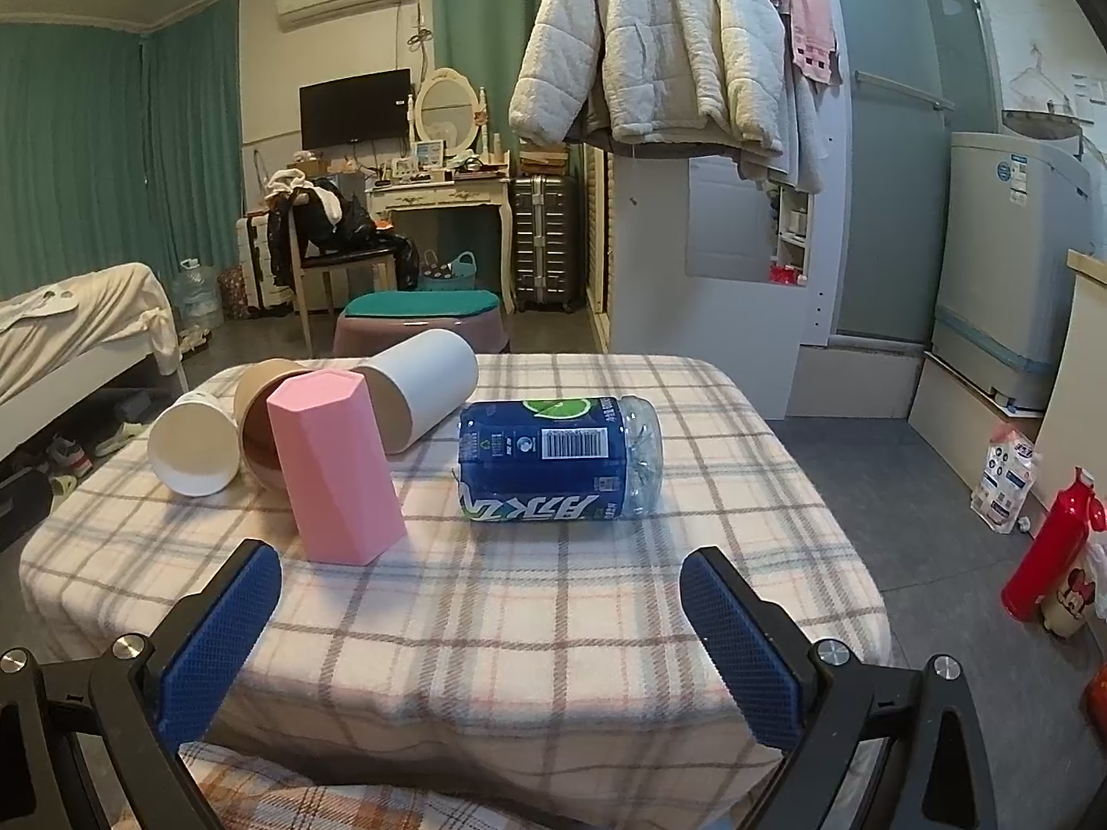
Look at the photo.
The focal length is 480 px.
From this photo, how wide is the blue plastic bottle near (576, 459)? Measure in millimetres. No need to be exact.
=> Looks like 68 mm.
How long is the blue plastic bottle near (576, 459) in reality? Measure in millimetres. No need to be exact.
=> Roughly 108 mm at its longest.
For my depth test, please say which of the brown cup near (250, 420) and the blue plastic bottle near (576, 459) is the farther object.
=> My answer is the brown cup.
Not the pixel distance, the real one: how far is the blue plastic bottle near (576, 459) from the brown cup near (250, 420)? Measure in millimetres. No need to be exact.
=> I'd say 203 mm.
